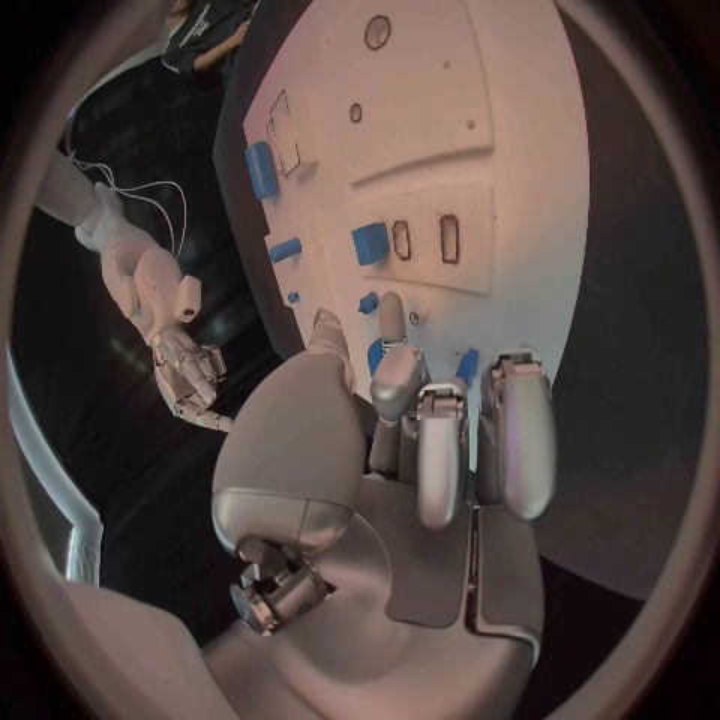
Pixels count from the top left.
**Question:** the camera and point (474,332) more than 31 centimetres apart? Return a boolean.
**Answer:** false

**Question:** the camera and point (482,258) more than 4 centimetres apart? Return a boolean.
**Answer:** true

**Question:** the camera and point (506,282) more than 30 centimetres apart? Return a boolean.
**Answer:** false

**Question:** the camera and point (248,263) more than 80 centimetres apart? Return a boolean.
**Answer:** false

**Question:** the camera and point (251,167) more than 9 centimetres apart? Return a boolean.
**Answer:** true

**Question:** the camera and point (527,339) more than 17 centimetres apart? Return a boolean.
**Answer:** false

